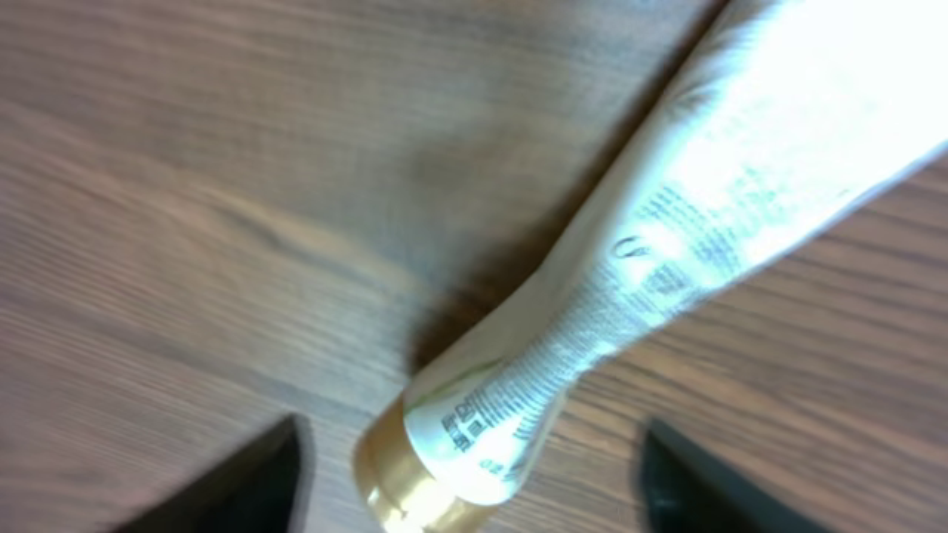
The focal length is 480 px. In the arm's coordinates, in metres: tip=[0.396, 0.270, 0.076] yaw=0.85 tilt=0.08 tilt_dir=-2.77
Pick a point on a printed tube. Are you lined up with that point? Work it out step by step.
Printed tube: at (622, 282)
Where the gripper would land: (487, 276)
Offset right in the picture ≈ 0.037 m
Offset up in the picture ≈ 0.017 m
Picture right, in the arm's axes = (cos(yaw), sin(yaw)) = (cos(0.85), sin(0.85)) = (0.660, 0.751)
Picture up, in the arm's axes = (-sin(yaw), cos(yaw)) = (-0.751, 0.660)
Move = offset right × picture right + offset up × picture up = 0.037 × (0.660, 0.751) + 0.017 × (-0.751, 0.660) = (0.012, 0.039) m
New position = tip + move = (0.396, 0.270) + (0.012, 0.039) = (0.408, 0.309) m
Length of the move = √(0.012² + 0.039²) = 0.041 m
Lined up (within 0.02 m)? 0.041 ≥ 0.02, so no
